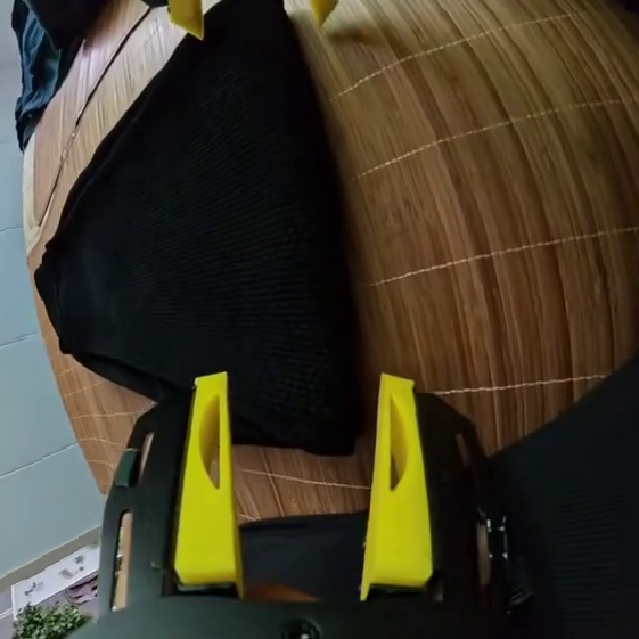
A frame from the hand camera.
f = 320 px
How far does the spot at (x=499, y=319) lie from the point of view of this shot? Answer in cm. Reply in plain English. About 16.7 centimeters from the camera.
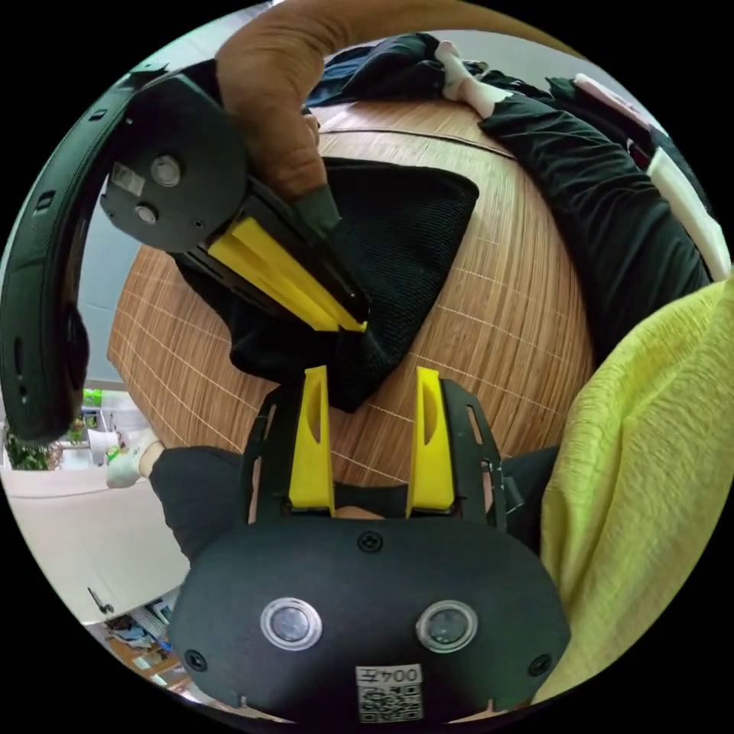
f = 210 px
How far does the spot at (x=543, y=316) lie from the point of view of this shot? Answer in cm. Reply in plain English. About 22.7 centimeters from the camera.
